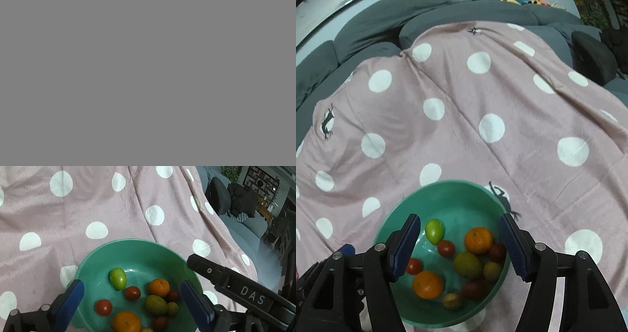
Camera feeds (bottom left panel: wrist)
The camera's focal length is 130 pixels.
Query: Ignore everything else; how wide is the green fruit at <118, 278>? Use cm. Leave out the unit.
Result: 3.3
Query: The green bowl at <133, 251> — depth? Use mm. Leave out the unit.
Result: 264
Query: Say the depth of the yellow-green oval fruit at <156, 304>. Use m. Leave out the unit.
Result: 0.208
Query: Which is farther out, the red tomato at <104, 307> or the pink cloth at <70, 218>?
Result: pink cloth
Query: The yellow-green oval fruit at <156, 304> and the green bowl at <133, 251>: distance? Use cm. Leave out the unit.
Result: 11.6
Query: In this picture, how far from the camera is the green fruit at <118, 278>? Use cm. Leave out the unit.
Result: 23.9
